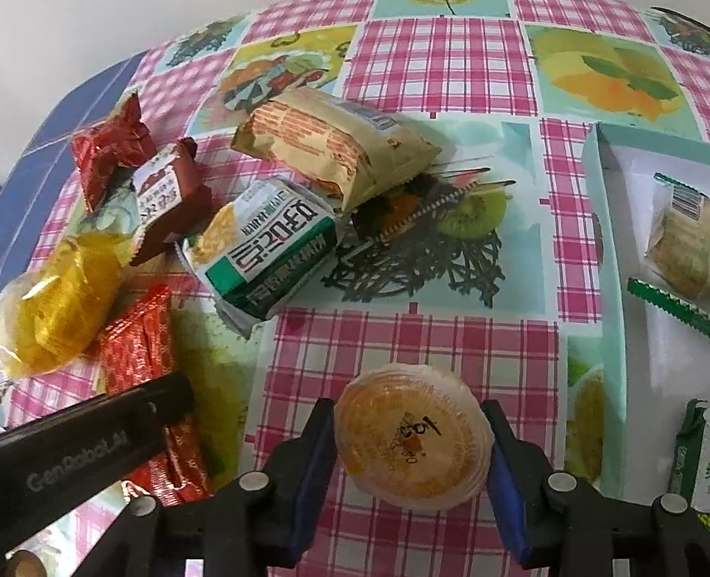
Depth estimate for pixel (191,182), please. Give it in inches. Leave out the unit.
7.8
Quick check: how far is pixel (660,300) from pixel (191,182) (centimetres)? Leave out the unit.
23.6
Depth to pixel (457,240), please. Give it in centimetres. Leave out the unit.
16.9
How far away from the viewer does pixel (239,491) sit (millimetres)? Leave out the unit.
70
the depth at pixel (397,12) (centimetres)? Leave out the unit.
26.2
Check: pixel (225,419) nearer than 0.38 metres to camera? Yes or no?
Yes
